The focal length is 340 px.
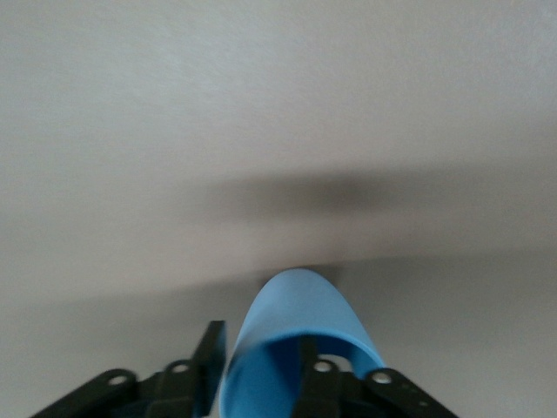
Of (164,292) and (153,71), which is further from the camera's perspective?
(164,292)

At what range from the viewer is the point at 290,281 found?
0.218 meters

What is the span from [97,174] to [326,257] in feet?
0.556

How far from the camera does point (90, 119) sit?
0.216m

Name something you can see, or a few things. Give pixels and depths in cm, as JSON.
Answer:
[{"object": "blue cup", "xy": [300, 305], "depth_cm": 17.2}]

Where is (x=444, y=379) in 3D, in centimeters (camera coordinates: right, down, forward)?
(13.7, 14.0, 28.1)

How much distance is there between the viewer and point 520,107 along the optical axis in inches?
8.53

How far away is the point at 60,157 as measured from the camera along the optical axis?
0.223 metres

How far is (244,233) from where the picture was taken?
24.1cm

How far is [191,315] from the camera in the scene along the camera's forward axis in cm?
26.1

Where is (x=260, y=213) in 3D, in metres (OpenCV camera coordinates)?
(-0.014, 0.001, 0.237)

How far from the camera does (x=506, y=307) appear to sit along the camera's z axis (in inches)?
10.30

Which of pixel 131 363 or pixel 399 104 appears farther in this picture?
pixel 131 363

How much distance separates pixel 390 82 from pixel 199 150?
0.130 m

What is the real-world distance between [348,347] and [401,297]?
75 millimetres

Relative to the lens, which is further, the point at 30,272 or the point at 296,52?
the point at 30,272

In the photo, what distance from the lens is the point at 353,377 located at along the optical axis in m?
0.119

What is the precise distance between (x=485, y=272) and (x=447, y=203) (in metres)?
0.065
